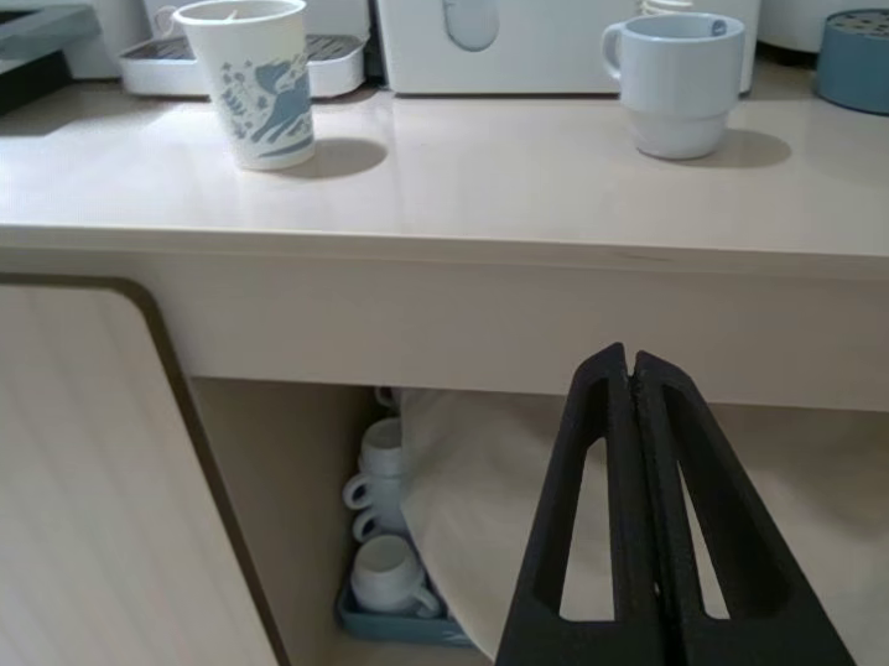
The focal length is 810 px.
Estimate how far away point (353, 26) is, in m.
0.67
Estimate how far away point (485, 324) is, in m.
0.47
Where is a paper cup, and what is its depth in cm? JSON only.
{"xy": [254, 78], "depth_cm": 47.7}
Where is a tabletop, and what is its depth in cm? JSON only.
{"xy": [560, 192], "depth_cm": 48.2}
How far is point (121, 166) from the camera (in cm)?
52.9
